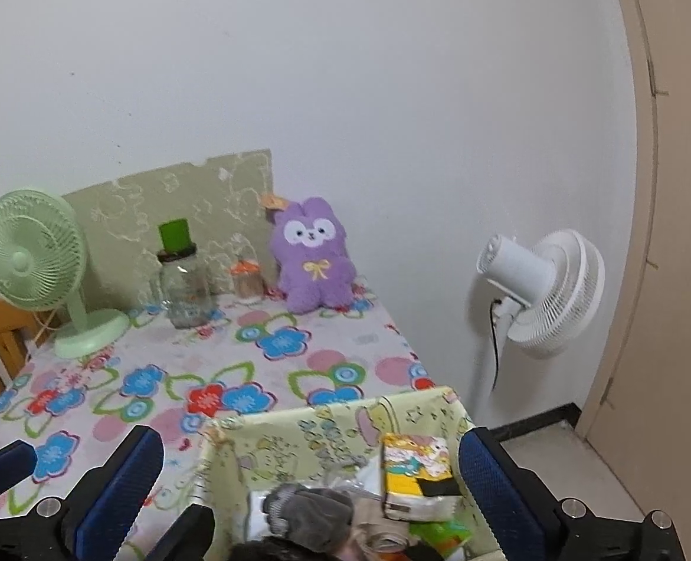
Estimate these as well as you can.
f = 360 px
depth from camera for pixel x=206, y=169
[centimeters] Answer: ~64.3 cm.
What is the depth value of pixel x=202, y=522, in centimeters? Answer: ~8.7 cm.
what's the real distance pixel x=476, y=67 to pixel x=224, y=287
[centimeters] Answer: ~73.6 cm.
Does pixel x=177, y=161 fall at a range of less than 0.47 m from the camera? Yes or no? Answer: No.
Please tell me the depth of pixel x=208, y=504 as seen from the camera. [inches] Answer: ~7.2 in.
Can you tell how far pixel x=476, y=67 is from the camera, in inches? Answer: ~26.3 in.
